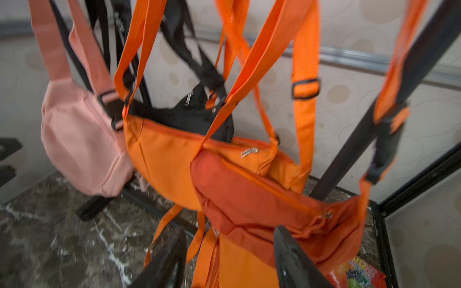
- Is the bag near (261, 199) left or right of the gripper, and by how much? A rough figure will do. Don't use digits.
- Five centimetres to the right.
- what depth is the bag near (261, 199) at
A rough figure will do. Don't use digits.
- Twenty-seven centimetres.
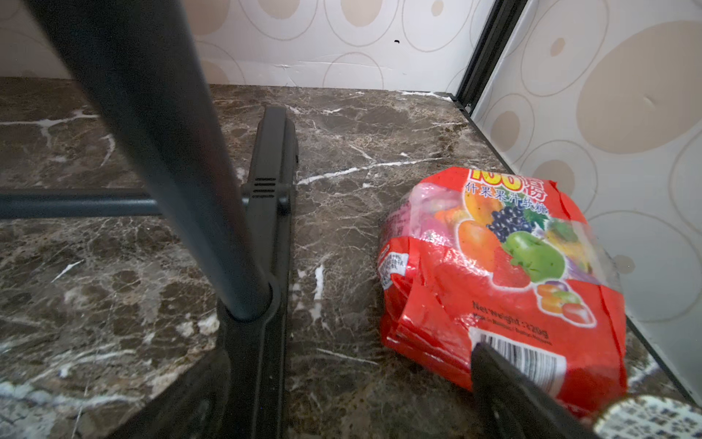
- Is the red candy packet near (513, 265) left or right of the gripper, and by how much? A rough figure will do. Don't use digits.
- Ten centimetres to the right.
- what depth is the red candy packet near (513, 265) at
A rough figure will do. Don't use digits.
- Sixteen centimetres.
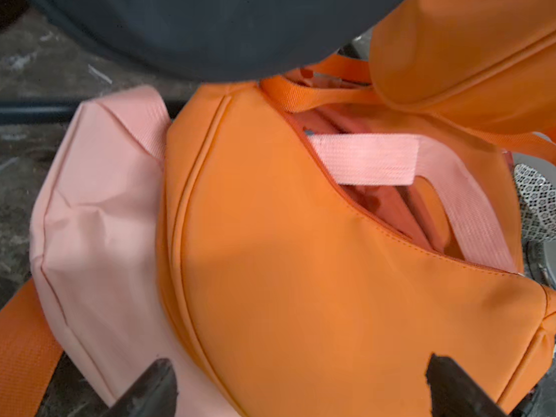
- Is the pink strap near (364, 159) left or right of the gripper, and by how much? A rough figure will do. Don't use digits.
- Five centimetres to the right.
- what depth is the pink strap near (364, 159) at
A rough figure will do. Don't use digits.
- Twenty-eight centimetres.
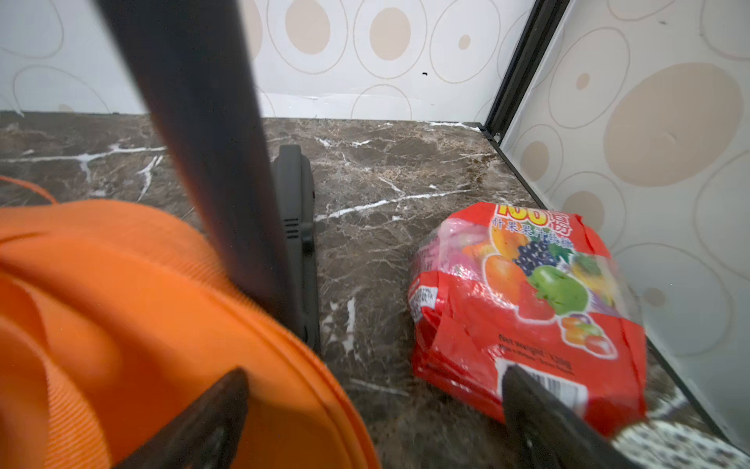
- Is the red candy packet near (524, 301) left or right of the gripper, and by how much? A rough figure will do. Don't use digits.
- Ten centimetres to the right.
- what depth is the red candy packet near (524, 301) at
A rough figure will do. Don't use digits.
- Seventeen centimetres.
